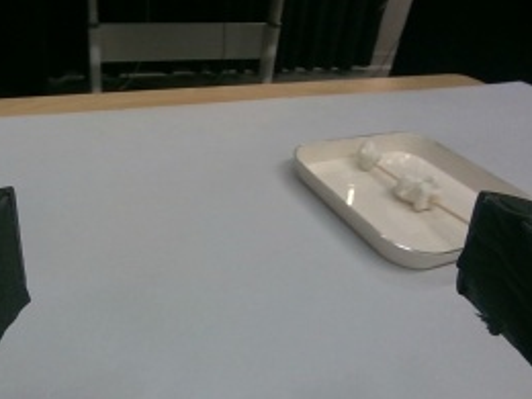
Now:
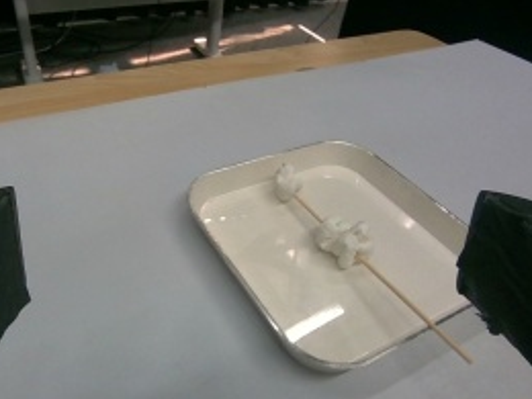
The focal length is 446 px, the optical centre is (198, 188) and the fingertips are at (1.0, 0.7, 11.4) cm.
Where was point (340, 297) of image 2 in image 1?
[419, 229]
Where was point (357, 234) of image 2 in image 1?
[430, 182]
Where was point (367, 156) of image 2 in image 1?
[431, 144]
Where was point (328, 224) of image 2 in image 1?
[405, 178]
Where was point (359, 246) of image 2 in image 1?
[432, 192]
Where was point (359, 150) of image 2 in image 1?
[424, 140]
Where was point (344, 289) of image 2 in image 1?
[421, 225]
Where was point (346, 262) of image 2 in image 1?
[421, 205]
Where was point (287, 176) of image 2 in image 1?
[369, 149]
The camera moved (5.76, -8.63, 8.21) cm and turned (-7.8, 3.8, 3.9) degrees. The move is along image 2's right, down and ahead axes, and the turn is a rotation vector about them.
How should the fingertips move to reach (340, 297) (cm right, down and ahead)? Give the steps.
Same point in image 1: (419, 229)
Lens distortion: small
With the camera's turn undone = (419, 229) rotated by (7.8, -3.8, -3.9) degrees = (383, 154)
Shift in y = 154 − 297 = -143 px
Pixels from centre = 154 − 188 = -34 px
Depth = (focal length × move down − pixels from centre × move ahead) ÷ shift = (446 × (-8.63) − (-34) × 8.21) ÷ (-143) = (-3848.98 − (-279.14)) ÷ (-143) = -3569.84 ÷ (-143) = 25.0 cm
Right of the camera = (x − centre x) × depth ÷ focal length = (340 − 198) × 25.0 ÷ 446 = 8.0 cm
Down from the camera = (y − centre y) × depth ÷ focal length = (297 − 188) × 25.0 ÷ 446 = 6.1 cm
From the fingertips = (right, down, depth) − fingertips = (8.0, 6.1, 25.0) − (1.0, 0.7, 11.4) = (7.0, 5.4, 13.6) cm
Between the fingers? no
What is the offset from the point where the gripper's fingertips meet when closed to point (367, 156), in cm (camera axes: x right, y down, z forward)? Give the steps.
Same point in image 1: (431, 144)
Lens distortion: small
With the camera's turn undone = (431, 144) rotated by (7.8, -3.8, -3.9) degrees = (394, 69)
Shift in y = 69 − 156 = -87 px
Pixels from centre = 69 − 188 = -119 px
Depth = (focal length × move down − pixels from centre × move ahead) ÷ shift = (446 × (-8.63) − (-119) × 8.21) ÷ (-87) = (-3848.98 − (-976.99)) ÷ (-87) = -2871.99 ÷ (-87) = 33.0 cm
Right of the camera = (x − centre x) × depth ÷ focal length = (367 − 198) × 33.0 ÷ 446 = 12.5 cm
Down from the camera = (y − centre y) × depth ÷ focal length = (156 − 188) × 33.0 ÷ 446 = -2.4 cm
From the fingertips = (right, down, depth) − fingertips = (12.5, -2.4, 33.0) − (1.0, 0.7, 11.4) = (11.5, -3.1, 21.6) cm
Between the fingers? no
